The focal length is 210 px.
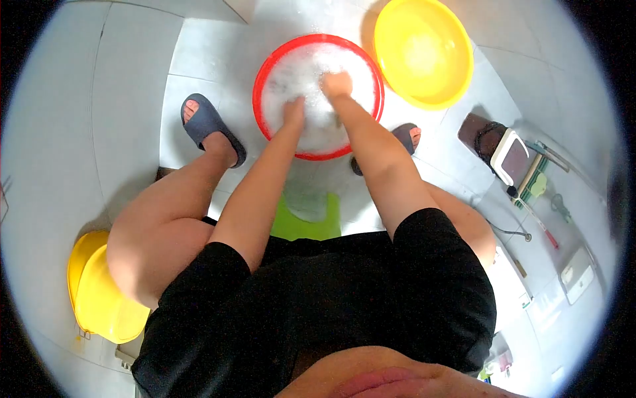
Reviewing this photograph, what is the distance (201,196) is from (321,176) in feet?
1.627

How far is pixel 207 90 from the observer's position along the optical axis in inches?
20.01

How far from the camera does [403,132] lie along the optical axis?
2.180 ft

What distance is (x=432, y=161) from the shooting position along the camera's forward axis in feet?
2.578

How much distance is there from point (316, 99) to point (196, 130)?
0.373 m

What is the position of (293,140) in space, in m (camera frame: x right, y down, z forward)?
(-0.037, -0.120, 0.435)

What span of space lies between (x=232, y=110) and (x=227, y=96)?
0.050 m

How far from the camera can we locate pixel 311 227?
0.629m

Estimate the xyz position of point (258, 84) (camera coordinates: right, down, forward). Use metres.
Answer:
(-0.135, -0.284, 0.458)

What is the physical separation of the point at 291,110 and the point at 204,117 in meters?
0.281

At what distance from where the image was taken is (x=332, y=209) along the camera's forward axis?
71.7 centimetres

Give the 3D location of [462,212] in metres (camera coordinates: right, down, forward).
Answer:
(0.322, 0.036, 0.345)

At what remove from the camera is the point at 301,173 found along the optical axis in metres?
0.748

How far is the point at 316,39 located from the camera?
0.397 meters

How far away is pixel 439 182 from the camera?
855 mm

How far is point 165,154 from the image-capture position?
1.945 ft
